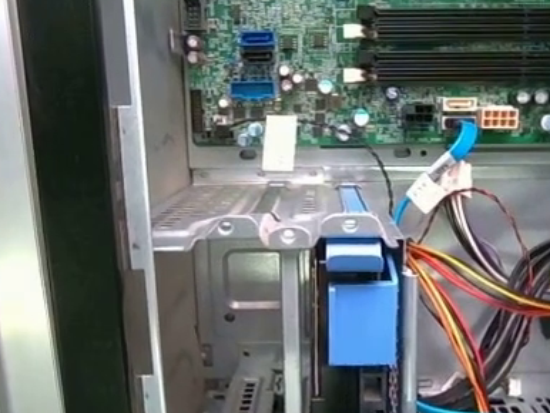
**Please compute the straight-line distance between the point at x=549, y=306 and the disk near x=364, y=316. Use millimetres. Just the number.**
126

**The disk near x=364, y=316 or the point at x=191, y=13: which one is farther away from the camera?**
point at x=191, y=13

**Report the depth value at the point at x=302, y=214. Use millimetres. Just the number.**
186

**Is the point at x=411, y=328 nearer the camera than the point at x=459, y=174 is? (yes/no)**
yes

